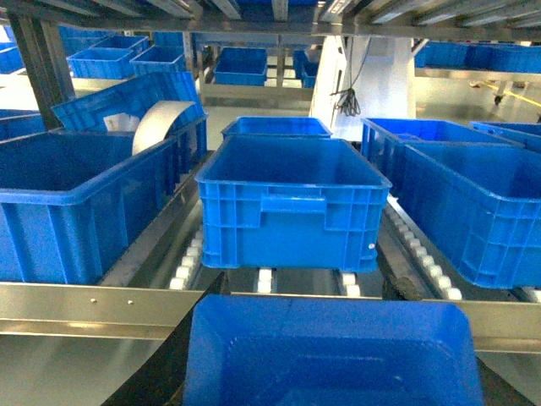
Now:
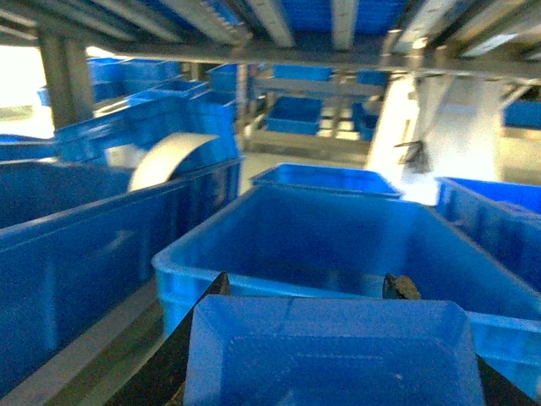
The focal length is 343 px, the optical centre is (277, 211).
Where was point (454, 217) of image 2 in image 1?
[372, 148]
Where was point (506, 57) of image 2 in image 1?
[405, 23]
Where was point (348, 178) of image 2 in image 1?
[294, 124]
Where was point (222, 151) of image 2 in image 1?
[193, 112]
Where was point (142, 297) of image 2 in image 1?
[166, 217]
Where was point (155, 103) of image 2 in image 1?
[141, 79]
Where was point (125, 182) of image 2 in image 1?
[128, 144]
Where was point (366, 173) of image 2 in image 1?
[308, 120]
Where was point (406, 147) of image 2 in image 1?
[338, 95]
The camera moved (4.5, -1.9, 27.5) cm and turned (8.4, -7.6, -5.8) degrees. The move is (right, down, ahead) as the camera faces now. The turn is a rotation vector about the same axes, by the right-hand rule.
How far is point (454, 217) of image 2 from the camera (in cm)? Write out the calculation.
Same point in image 1: (372, 148)
Lens distortion: small
Corrected for the turn = (372, 148) rotated by (-8.4, 7.6, 5.8) degrees = (425, 210)
Shift in x = 425 - 454 = -29 px
Pixels from centre = 425 - 277 = 148 px
Depth = (focal length · move right - pixels from centre · move ahead) / shift = (343 · 4.5 - 148 · 27.5) / (-29) = (1543.5 - 4070) / (-29) = -2526.5 / (-29) = 87.1 cm
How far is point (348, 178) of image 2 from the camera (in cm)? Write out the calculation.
Same point in image 1: (294, 124)
Lens distortion: small
Corrected for the turn = (294, 124) rotated by (-8.4, 7.6, 5.8) degrees = (345, 179)
Shift in x = 345 - 348 = -3 px, too small to triangulate
Estimated depth ≈ 107.1 cm
